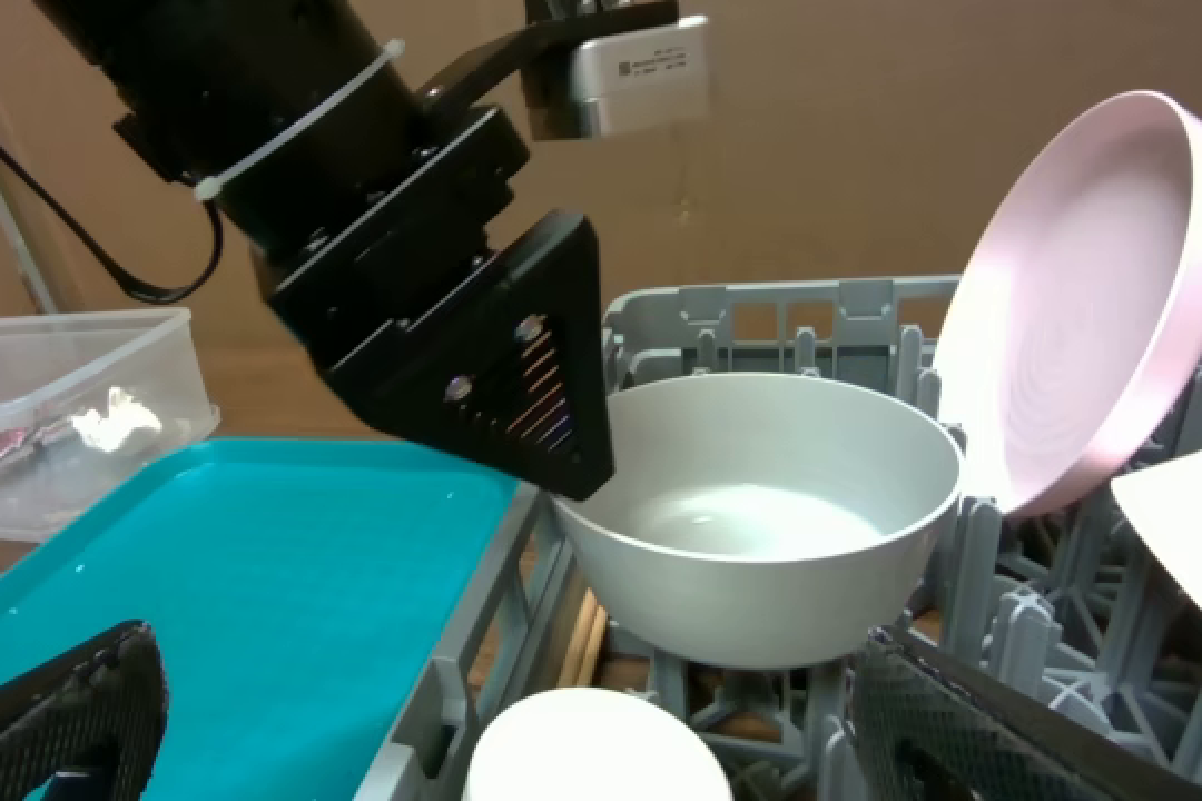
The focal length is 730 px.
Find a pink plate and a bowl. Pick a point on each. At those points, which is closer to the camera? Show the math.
Pink plate: at (1082, 312), depth ≈ 30.5 cm
Bowl: at (762, 526), depth ≈ 26.2 cm
Compare the depths: 26.2 < 30.5
Closer to the camera: bowl
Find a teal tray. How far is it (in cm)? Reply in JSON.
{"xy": [286, 548], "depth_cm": 44.6}
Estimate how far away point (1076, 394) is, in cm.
28.8
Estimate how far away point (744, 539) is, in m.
0.26
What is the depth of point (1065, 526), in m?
0.30
